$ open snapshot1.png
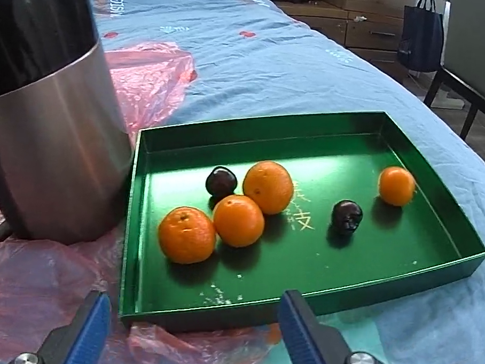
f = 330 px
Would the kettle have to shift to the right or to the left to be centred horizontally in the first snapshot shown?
right
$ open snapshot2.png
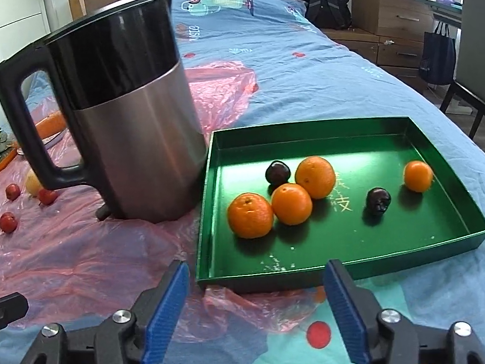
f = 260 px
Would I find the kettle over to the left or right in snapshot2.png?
left
